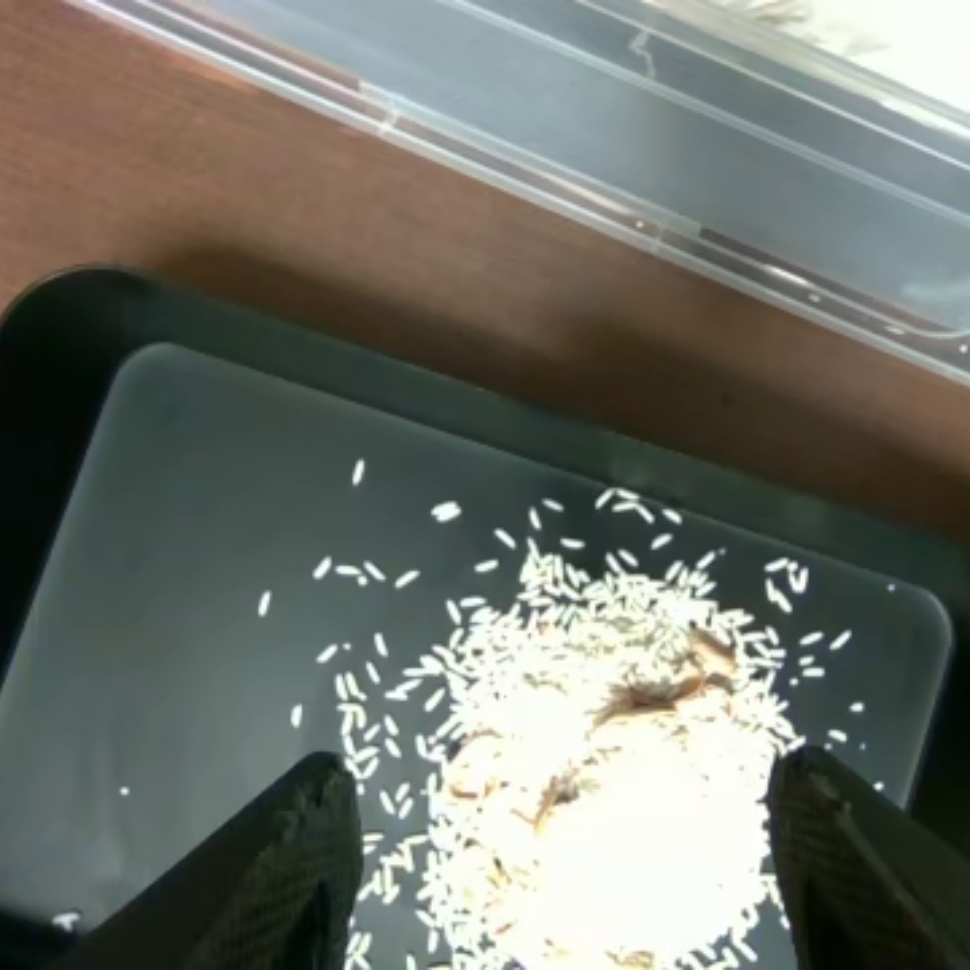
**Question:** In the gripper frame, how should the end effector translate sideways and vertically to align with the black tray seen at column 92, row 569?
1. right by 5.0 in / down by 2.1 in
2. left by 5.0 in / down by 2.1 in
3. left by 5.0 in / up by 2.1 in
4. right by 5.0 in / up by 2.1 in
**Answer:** 2. left by 5.0 in / down by 2.1 in

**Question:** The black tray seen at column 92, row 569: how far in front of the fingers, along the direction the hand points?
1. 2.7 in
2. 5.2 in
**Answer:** 2. 5.2 in

